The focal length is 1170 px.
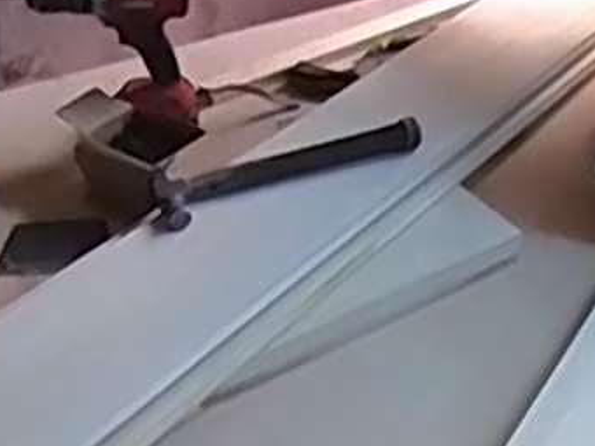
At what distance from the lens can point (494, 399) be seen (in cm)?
108.0

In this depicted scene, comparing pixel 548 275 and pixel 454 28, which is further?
pixel 454 28

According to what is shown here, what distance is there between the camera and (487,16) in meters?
1.572

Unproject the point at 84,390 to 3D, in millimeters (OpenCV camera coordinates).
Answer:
(-188, 149, 1039)

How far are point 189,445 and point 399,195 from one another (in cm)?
39.5

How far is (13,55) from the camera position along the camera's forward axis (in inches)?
94.90

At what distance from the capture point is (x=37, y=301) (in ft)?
3.846

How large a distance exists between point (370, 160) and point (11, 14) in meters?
1.306

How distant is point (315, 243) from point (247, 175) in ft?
0.476

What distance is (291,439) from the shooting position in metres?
1.019

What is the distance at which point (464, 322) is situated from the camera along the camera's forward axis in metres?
1.181

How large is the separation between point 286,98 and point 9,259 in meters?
0.459

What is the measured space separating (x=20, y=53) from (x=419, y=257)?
138.9 cm

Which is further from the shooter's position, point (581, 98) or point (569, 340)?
point (581, 98)

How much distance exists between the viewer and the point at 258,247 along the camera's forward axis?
119.3 cm

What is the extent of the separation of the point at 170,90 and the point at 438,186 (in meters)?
0.364

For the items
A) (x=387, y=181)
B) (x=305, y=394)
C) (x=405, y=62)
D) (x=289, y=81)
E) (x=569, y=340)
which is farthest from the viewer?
(x=289, y=81)

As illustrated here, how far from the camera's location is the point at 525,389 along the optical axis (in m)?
1.098

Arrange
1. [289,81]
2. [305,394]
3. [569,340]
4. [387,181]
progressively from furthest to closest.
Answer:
1. [289,81]
2. [387,181]
3. [569,340]
4. [305,394]

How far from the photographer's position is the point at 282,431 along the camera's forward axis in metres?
1.024

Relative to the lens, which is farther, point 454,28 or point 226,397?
point 454,28

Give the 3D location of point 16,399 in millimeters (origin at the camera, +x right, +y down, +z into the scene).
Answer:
(-249, 157, 1043)

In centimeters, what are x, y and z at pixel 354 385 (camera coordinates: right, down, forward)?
(5.2, 14.7, 104.9)
